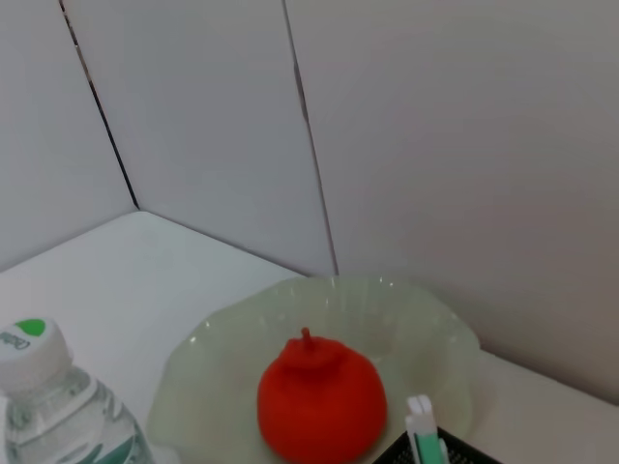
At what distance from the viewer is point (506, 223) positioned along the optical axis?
38.8 centimetres

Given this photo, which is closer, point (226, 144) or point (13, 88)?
point (226, 144)

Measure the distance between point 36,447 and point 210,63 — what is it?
38.4cm

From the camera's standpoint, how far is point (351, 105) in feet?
1.44

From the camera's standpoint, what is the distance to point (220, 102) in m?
0.57

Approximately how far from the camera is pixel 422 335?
16.56 inches

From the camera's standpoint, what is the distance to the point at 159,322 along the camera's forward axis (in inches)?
22.47

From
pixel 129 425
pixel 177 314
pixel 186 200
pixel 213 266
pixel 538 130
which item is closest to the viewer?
pixel 129 425

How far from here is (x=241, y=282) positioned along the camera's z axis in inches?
23.92

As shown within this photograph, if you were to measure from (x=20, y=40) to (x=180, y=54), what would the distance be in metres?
0.25

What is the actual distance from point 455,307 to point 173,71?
366 millimetres

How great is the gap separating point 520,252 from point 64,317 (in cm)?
46.0

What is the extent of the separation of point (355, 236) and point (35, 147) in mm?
456

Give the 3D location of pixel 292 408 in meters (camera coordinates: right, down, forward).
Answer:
(-0.015, 0.109, 0.367)

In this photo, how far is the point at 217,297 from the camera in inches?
23.27

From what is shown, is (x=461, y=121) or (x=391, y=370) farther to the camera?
(x=391, y=370)

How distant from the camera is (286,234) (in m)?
0.59

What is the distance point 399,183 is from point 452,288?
92mm

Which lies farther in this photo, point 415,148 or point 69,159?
point 69,159

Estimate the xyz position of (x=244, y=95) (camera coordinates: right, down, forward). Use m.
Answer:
(-0.065, -0.126, 0.532)

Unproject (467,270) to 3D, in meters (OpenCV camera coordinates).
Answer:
(0.112, 0.027, 0.432)

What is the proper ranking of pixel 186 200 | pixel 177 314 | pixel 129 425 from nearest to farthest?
pixel 129 425
pixel 177 314
pixel 186 200

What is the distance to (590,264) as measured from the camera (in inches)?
14.06
